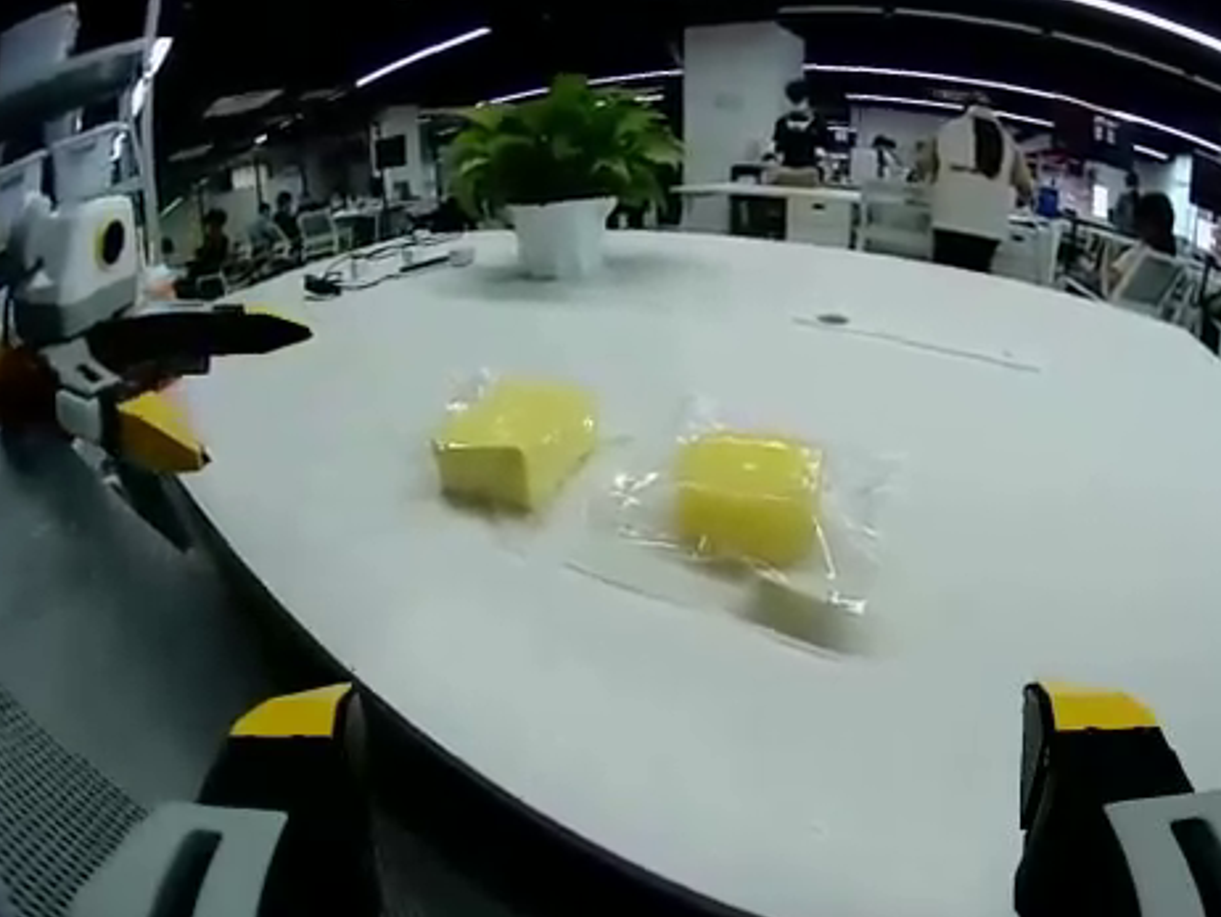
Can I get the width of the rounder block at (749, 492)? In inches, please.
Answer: 2.8 inches
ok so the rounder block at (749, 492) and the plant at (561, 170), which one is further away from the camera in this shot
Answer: the plant
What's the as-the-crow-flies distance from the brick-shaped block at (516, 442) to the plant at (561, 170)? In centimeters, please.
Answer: 59.9 centimeters
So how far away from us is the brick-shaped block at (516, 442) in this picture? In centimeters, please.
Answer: 30.5 centimeters
